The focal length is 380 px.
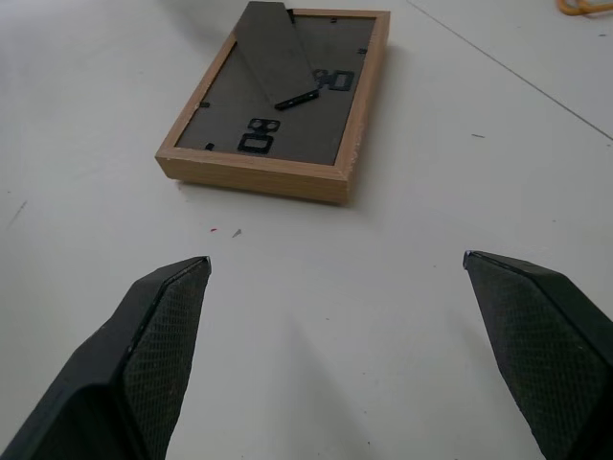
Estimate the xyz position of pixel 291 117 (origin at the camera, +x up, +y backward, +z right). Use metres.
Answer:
(0.064, -0.214, -0.006)

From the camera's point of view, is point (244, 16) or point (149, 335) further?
point (244, 16)

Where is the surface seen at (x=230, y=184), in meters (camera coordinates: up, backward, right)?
(0.025, -0.210, -0.040)

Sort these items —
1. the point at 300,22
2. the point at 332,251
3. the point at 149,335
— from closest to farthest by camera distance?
the point at 149,335 → the point at 332,251 → the point at 300,22

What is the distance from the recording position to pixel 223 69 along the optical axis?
0.245 meters

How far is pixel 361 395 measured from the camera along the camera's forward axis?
0.147m

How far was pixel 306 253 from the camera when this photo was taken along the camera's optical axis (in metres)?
0.190

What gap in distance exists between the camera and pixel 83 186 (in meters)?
0.242

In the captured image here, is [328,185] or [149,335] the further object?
[328,185]

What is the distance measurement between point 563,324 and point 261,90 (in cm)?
20.6

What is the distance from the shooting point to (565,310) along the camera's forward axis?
0.066 metres

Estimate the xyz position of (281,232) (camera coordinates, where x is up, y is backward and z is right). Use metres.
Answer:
(-0.001, -0.199, -0.011)

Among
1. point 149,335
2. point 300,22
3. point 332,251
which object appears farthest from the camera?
point 300,22

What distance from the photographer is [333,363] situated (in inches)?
6.14

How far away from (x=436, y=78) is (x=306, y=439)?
220 mm

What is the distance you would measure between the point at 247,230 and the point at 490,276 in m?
0.136

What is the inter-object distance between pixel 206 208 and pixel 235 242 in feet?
0.104

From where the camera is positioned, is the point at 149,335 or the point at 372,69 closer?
the point at 149,335

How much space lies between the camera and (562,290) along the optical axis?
0.071 meters

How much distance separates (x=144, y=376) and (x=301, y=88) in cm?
19.2

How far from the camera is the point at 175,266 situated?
0.090 m

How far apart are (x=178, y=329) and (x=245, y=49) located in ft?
0.714

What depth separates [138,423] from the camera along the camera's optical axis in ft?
0.198
